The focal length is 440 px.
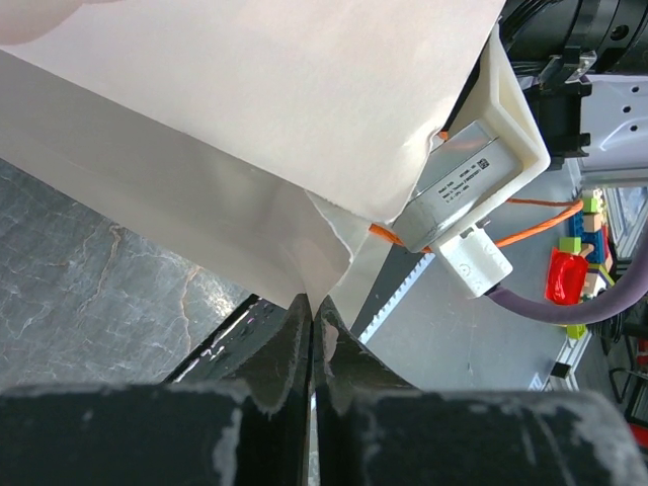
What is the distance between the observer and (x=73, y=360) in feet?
0.95

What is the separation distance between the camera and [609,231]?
2.987 feet

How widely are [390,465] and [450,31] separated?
11.4cm

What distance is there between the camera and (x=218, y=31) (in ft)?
0.37

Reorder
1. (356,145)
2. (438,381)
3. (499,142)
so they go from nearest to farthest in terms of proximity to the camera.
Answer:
(356,145) < (499,142) < (438,381)

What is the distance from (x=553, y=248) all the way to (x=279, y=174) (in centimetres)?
75.4

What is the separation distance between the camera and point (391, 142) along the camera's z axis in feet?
0.36

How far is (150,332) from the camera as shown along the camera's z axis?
12.60 inches

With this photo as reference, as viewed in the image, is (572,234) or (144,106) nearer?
(144,106)

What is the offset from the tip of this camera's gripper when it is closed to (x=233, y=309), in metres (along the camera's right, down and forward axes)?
(-0.072, 0.036, 0.215)

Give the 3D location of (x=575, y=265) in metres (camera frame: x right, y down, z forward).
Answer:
(0.429, 0.039, 0.749)

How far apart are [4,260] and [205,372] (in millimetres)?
161

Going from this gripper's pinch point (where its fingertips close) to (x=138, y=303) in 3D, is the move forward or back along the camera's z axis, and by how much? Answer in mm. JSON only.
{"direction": "forward", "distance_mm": 165}

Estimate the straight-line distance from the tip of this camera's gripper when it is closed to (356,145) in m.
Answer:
0.06

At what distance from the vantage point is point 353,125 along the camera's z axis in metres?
0.11

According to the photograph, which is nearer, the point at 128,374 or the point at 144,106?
the point at 144,106

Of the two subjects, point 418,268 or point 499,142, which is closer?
point 499,142

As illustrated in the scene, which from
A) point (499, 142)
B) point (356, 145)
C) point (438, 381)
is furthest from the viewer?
point (438, 381)

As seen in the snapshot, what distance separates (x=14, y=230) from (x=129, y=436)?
0.29 meters

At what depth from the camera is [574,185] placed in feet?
2.58

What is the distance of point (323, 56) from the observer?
0.367ft

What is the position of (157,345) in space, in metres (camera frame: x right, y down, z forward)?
(-0.125, 0.077, 0.324)

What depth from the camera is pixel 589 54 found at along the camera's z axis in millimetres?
171

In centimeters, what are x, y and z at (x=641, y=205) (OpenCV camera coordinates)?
(75.1, -9.0, 103.9)

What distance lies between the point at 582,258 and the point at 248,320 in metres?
0.64

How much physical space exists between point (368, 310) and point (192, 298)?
0.19 meters

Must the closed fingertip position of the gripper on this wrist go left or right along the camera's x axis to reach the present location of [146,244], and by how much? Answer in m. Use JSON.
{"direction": "left", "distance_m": 0.125}
